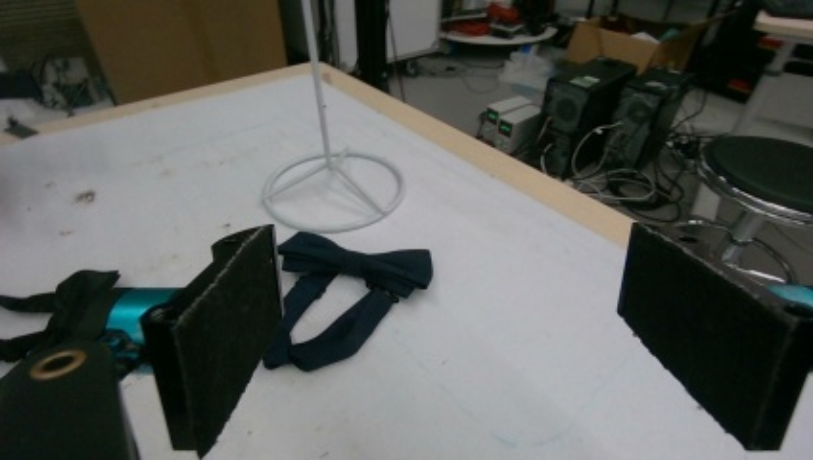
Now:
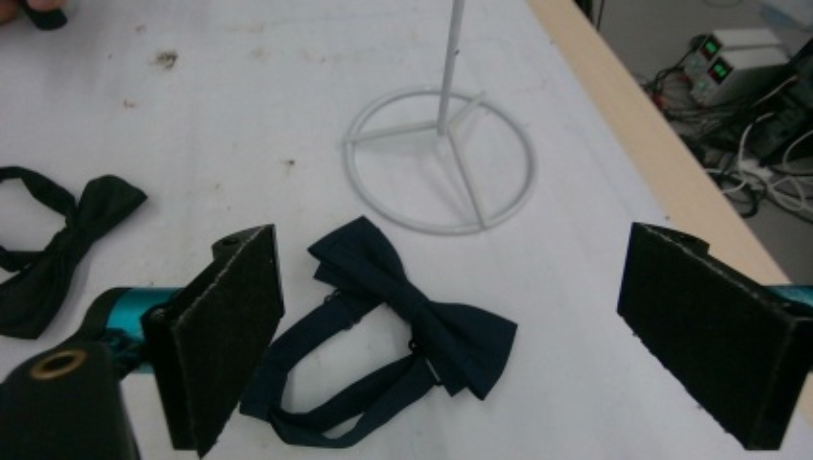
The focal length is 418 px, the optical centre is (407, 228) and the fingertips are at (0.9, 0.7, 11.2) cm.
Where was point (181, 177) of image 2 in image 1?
[139, 260]
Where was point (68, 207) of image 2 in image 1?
[50, 301]
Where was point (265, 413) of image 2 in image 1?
[285, 354]
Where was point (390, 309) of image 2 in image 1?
[345, 276]
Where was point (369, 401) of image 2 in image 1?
[354, 323]
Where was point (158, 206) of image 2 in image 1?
[128, 282]
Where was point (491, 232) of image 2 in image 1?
[390, 216]
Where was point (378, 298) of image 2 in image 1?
[335, 266]
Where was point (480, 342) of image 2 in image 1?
[410, 265]
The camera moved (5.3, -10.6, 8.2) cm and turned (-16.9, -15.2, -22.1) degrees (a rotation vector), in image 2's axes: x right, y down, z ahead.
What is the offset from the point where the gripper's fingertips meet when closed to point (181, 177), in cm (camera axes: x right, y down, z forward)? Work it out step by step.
Match in image 1: (139, 260)
Lens distortion: small
Corrected for the turn = (139, 260) rotated by (16.9, 15.2, 22.1) degrees = (294, 64)
Disparity in x = 294 - 181 = 113 px
Pixels from centre = 294 - 407 = -113 px
Depth = (focal length × move right - pixels from centre × move ahead) / disparity = (418 × 5.3 - (-113) × 8.2) / 113 = (2215.4 - (-926.6)) / 113 = 3142 / 113 = 27.8 cm
Right of the camera = (x - centre x) × depth / focal length = (181 - 407) × 27.8 / 418 = -15.0 cm
Down from the camera = (y - centre y) × depth / focal length = (177 - 228) × 27.8 / 418 = -3.4 cm
Offset = (right, down, depth) - fingertips = (-15.0, -3.4, 27.8) - (0.9, 0.7, 11.2) = (-15.9, -4.1, 16.6) cm
Between the fingers? no
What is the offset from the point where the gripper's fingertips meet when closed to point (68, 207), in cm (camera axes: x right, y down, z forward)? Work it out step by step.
Match in image 1: (50, 301)
Lens distortion: small
Corrected for the turn = (50, 301) rotated by (16.9, 15.2, 22.1) degrees = (220, 75)
Disparity in x = 220 - 68 = 152 px
Pixels from centre = 220 - 407 = -187 px
Depth = (focal length × move right - pixels from centre × move ahead) / disparity = (418 × 5.3 - (-187) × 8.2) / 152 = (2215.4 - (-1533.4)) / 152 = 3748.8 / 152 = 24.7 cm
Right of the camera ≈ -20.3 cm
Down from the camera ≈ -1.3 cm
Offset = (right, down, depth) - fingertips = (-20.3, -1.3, 24.7) - (0.9, 0.7, 11.2) = (-21.2, -2.0, 13.5) cm
Between the fingers? no
